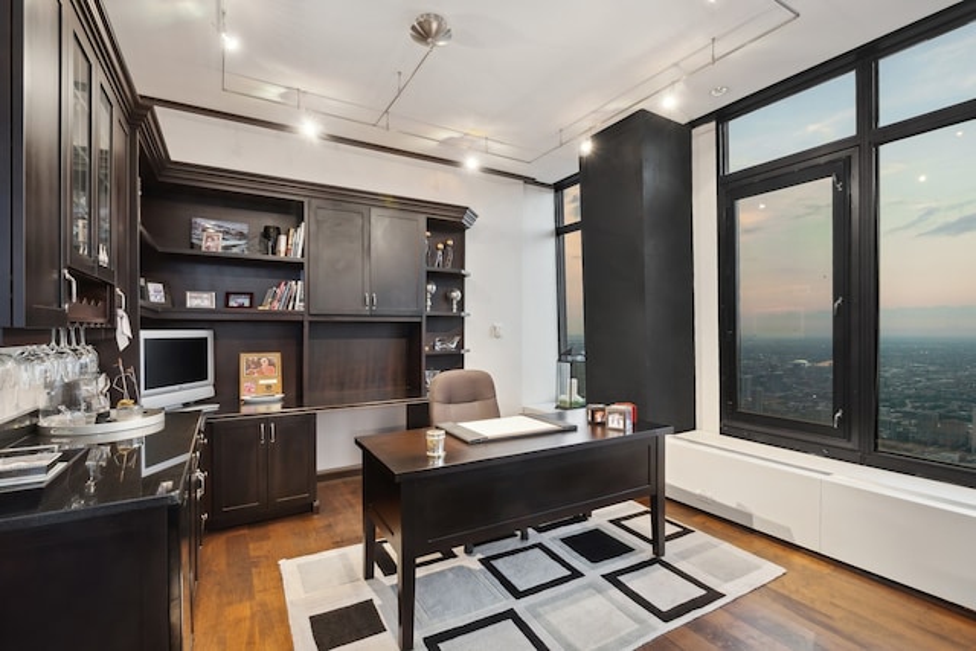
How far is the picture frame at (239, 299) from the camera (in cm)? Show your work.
Edge pixels: (224, 300), (254, 300)
Physical size ≈ 22.6 cm
Size in the image = 254 - 224 = 30 px
Focal length ≈ 470 px
Distance from the camera = focal length · physical size / size in the image = 470 · 22.6 / 30 = 354.1 cm
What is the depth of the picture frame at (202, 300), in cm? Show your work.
Edge pixels: (185, 300), (216, 300)
Physical size ≈ 22.6 cm
Size in the image = 216 - 185 = 31 px
Distance from the camera = focal length · physical size / size in the image = 470 · 22.6 / 31 = 342.6 cm
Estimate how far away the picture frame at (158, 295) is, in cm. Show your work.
Edge pixels: (141, 293), (170, 293)
Physical size ≈ 20.3 cm
Size in the image = 170 - 141 = 29 px
Distance from the camera = focal length · physical size / size in the image = 470 · 20.3 / 29 = 329.0 cm
